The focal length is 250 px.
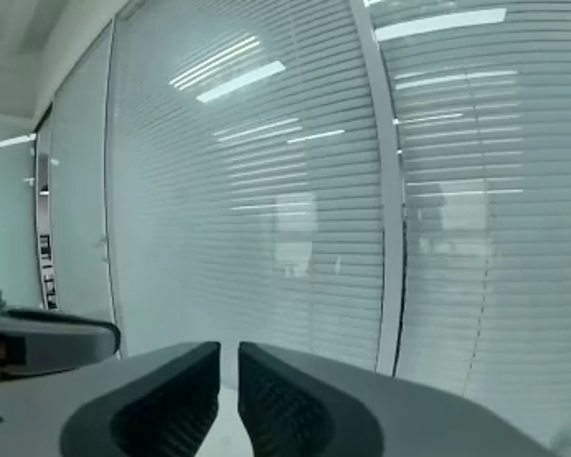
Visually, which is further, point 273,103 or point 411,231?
point 273,103

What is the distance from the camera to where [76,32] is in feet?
3.924

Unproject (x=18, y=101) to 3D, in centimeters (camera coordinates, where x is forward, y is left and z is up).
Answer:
(169.8, 303.3, 155.1)

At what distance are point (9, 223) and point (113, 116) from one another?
245.3 cm

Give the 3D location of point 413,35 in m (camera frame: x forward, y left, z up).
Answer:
(0.426, -0.279, 0.388)

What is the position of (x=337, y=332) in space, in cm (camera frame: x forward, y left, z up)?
(52.9, -11.8, -22.5)

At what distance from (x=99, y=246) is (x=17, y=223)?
2257 mm

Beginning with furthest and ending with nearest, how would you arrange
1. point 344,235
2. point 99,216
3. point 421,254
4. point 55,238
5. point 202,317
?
1. point 55,238
2. point 99,216
3. point 202,317
4. point 344,235
5. point 421,254

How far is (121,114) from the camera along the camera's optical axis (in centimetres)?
88.7

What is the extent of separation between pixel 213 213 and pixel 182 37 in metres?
0.665

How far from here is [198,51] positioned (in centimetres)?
67.4

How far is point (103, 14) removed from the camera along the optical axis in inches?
39.03

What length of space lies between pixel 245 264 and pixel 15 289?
3239mm

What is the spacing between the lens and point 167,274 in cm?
77.0

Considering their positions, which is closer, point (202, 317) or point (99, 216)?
point (202, 317)

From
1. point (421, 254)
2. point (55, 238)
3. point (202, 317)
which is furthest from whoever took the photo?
point (55, 238)

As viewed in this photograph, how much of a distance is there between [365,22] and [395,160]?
32.5 cm

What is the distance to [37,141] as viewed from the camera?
194.6cm

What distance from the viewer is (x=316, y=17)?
1.672 feet

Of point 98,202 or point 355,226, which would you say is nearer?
point 355,226

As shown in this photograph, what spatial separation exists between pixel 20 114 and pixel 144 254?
303.8cm

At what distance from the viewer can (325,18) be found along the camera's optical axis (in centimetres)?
50.0

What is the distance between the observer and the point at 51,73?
1.476 metres
